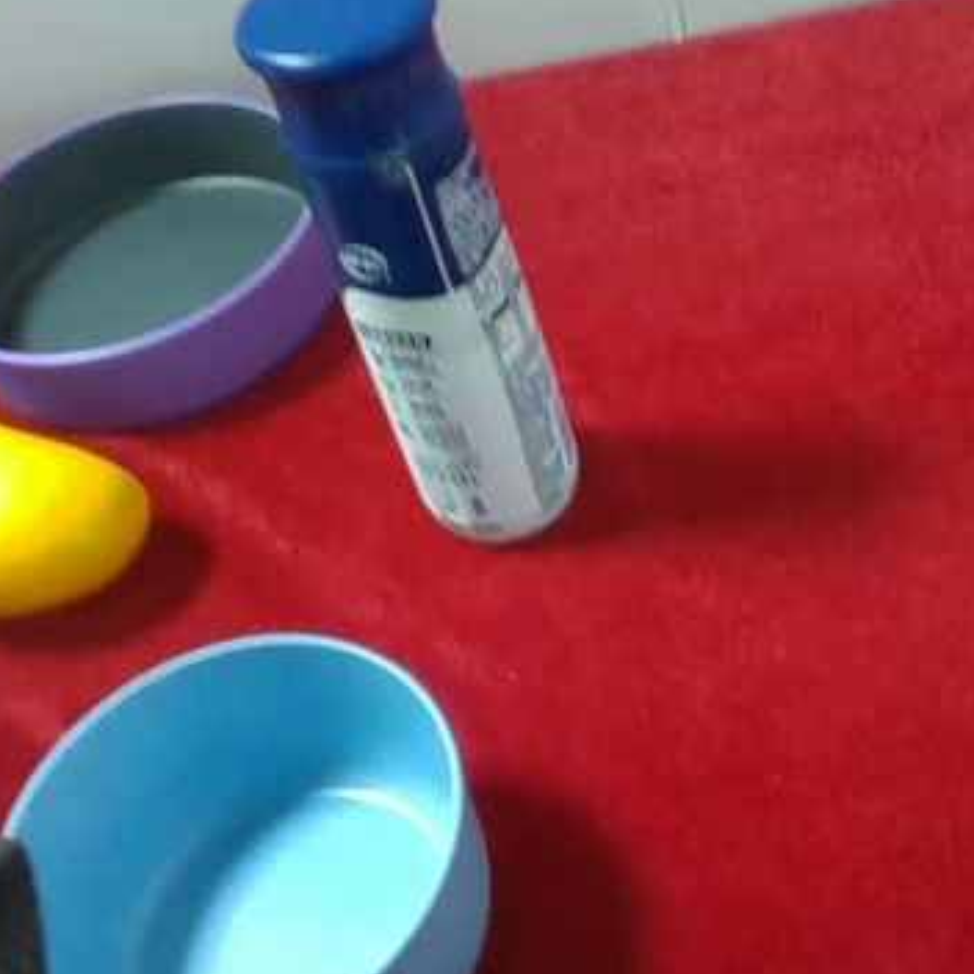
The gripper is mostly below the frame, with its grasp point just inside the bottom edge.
Query: how far is the hand from the bottle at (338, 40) at the finger tips
Report lengths in inches. Format: JSON
Result: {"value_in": 12}
